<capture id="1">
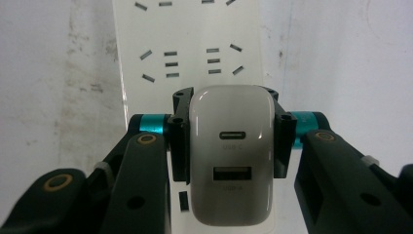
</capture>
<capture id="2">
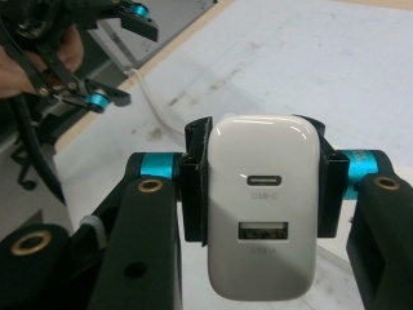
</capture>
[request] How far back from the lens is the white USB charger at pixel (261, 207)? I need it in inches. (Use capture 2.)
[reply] 3
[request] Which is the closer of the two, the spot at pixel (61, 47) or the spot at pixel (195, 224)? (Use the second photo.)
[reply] spot at pixel (195, 224)
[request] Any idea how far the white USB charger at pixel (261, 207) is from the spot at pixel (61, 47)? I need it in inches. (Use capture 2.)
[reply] 10
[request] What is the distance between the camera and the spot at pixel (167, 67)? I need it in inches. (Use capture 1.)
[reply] 5
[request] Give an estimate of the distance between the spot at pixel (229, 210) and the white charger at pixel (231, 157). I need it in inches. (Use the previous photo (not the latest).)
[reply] 1
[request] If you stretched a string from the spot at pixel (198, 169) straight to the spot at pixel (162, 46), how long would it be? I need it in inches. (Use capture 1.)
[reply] 3
